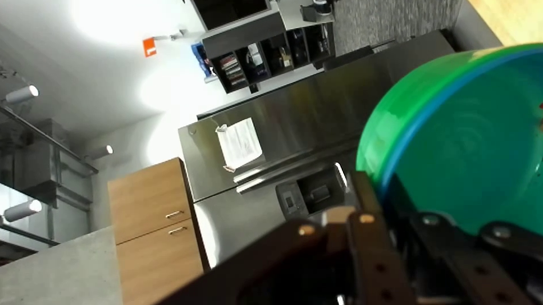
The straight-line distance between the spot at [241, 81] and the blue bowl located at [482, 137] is 5.38 m.
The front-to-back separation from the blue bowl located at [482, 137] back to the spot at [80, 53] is 4.43 m.
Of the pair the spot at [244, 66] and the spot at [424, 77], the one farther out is the spot at [244, 66].
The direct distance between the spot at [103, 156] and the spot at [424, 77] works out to 5.71 m.
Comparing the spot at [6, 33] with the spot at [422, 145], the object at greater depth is the spot at [6, 33].
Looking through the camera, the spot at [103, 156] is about 5.44 m away.
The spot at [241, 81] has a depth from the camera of 5.48 m.
